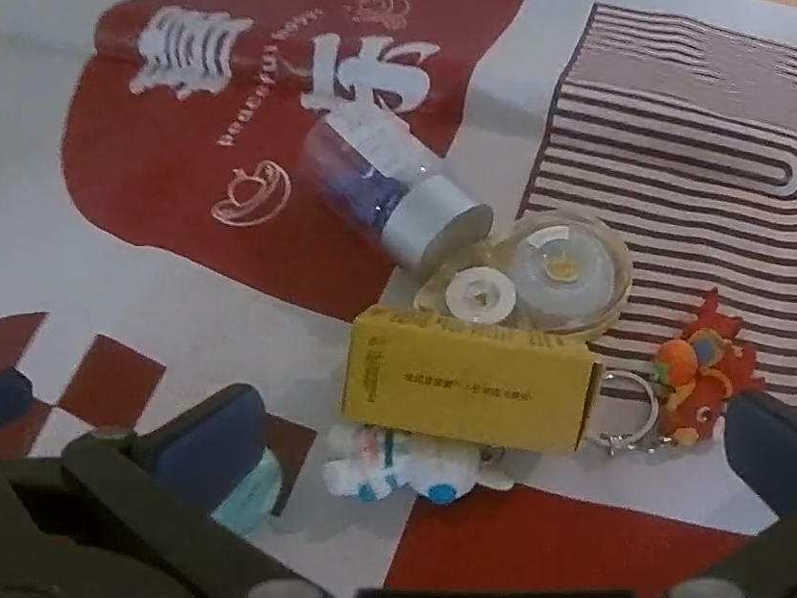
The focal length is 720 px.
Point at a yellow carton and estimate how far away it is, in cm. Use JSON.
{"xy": [430, 374], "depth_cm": 19.9}
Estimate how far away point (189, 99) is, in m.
0.319
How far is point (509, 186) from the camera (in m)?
0.288
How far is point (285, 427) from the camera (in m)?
0.228
